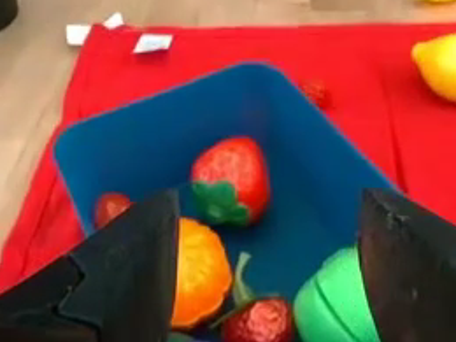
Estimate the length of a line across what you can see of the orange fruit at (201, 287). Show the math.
Actual size: about 4.2 cm
Endpoints: (199, 322), (207, 227)
Size in pixels = sqrt((207 - 199)^2 + (322 - 227)^2) = 95 px
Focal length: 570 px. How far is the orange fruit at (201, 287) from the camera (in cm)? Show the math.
Distance from the camera = focal length * actual size / size in pixels = 570 * 4.2 / 95 = 25.2 cm
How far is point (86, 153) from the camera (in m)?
0.295
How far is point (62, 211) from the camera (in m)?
0.332
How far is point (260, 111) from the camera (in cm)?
33.1
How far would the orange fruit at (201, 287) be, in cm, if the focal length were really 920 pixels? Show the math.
Distance from the camera = focal length * actual size / size in pixels = 920 * 4.2 / 95 = 40.7 cm
